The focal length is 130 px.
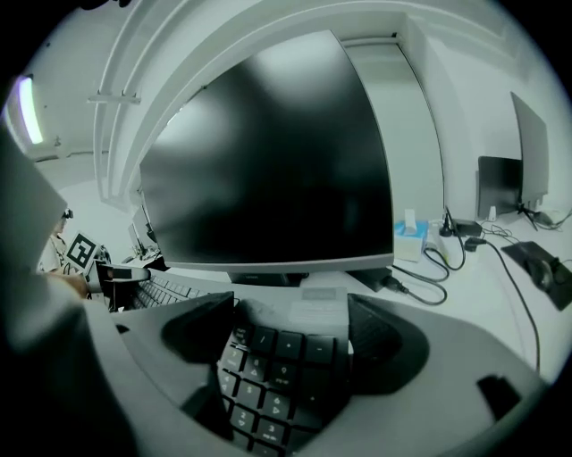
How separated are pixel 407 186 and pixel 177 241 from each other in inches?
37.17

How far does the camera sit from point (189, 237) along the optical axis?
243mm

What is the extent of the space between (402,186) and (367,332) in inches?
30.52

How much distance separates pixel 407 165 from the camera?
513 millimetres

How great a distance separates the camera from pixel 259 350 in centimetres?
8.0

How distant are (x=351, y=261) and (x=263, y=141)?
183mm

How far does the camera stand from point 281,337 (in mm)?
85

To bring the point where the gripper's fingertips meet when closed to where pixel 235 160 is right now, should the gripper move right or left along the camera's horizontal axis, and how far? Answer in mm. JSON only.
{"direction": "left", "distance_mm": 65}

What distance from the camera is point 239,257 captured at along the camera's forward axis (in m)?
0.210

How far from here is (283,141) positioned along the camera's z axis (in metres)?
0.140

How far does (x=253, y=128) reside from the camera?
0.475ft

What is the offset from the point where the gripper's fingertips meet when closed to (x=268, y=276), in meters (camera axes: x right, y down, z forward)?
(-0.039, 0.060, 0.194)

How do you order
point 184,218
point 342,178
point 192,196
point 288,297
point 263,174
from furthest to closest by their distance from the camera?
point 184,218 > point 192,196 > point 263,174 > point 342,178 > point 288,297

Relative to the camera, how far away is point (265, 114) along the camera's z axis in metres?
0.135

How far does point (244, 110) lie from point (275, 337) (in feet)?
0.820

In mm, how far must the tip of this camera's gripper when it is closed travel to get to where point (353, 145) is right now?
157

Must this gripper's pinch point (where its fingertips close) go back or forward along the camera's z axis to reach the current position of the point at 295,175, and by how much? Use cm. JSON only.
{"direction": "forward", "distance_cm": 4.1}

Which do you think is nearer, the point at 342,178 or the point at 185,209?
the point at 342,178

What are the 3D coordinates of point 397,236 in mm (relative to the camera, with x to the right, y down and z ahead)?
(279, 22, 292)

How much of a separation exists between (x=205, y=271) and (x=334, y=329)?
59.2 cm

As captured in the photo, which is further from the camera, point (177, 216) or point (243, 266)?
point (177, 216)

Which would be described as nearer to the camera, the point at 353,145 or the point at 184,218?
the point at 353,145

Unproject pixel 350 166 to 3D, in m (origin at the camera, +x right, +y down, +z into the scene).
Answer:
(0.065, -0.064, 0.127)

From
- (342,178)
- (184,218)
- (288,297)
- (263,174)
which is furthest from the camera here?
(184,218)

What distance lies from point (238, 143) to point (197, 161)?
8.6cm

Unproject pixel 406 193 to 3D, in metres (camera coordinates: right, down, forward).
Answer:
(0.603, -0.176, 0.554)

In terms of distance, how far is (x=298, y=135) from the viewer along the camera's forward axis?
5.24 inches
